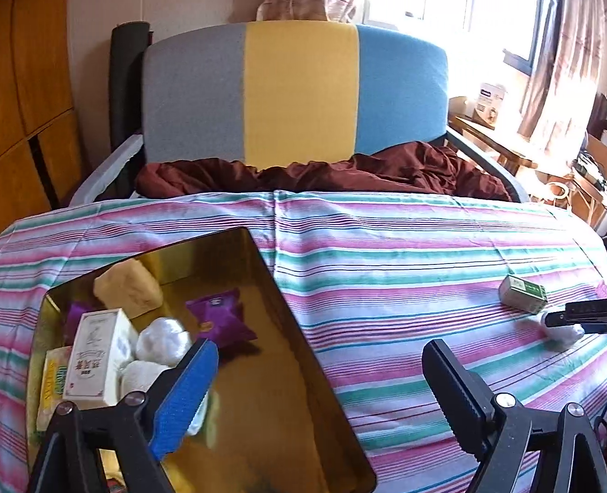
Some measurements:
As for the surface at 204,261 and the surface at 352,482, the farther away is the surface at 204,261.
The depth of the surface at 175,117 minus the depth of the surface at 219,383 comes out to 59.4 cm.
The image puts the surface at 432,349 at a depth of 9.3 cm.
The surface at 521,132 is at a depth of 119.3 cm.
